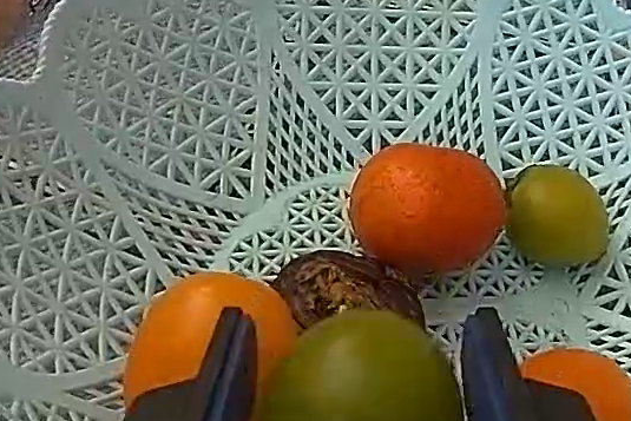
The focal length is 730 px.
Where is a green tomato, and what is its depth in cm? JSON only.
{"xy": [553, 214], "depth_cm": 19.0}
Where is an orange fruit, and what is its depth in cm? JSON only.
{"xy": [422, 209], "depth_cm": 17.3}
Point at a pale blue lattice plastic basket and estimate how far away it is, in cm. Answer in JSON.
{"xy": [199, 113], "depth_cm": 20.7}
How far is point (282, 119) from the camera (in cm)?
22.2
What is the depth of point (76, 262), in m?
0.163
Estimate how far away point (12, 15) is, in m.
0.360
